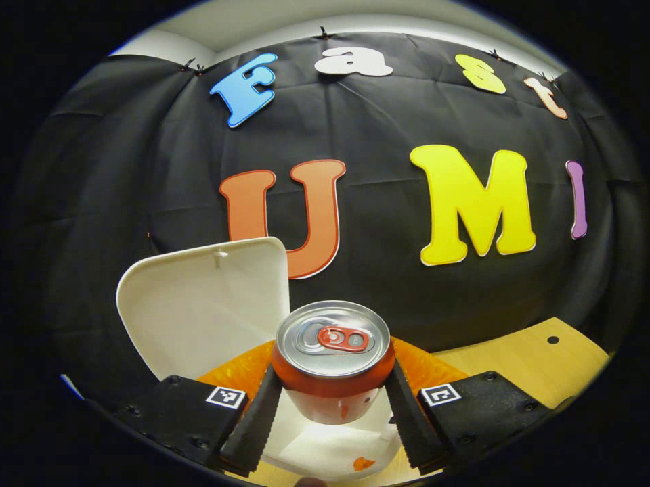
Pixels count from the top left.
| camera proximity pixel (403, 363) vs pixel (519, 230) | Pixel (403, 363) |
| depth reading for the red pop can at (332, 362) | 8.5 centimeters |
| pixel (266, 391) depth value | 7.3 centimeters |
